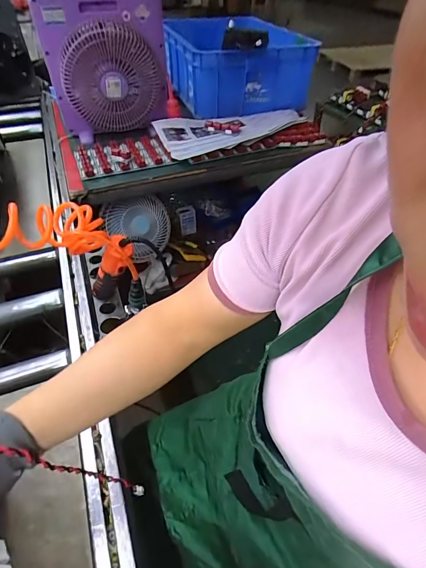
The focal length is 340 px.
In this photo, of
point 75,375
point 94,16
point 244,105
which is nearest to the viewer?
point 75,375

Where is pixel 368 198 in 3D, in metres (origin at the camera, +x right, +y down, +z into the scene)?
(0.102, -0.057, 0.226)

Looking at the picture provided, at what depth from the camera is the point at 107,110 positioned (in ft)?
3.177

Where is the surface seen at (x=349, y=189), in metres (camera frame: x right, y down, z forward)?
(0.092, -0.064, 0.233)

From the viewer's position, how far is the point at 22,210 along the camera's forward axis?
89.8cm

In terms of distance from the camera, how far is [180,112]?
1.051 metres

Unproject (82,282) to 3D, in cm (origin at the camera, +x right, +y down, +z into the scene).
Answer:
(-25.0, -0.3, 65.8)

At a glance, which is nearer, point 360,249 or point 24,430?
point 360,249

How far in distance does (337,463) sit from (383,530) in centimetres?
4.3

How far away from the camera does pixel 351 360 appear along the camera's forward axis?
23.2cm

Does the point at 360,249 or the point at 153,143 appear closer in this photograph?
the point at 360,249

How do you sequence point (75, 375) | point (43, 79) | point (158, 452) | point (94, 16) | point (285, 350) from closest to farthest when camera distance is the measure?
point (285, 350)
point (75, 375)
point (158, 452)
point (94, 16)
point (43, 79)

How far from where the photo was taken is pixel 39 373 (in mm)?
556

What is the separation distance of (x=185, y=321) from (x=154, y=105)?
0.876 metres

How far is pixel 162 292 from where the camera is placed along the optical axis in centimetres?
116.3

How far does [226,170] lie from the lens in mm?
974

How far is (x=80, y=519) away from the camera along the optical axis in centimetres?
39.9

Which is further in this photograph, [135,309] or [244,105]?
[244,105]

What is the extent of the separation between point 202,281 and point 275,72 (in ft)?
3.466

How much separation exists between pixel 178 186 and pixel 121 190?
0.522 feet

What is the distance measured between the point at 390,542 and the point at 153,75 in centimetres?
111.1

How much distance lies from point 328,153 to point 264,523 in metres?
0.426

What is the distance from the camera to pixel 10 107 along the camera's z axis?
4.420 ft
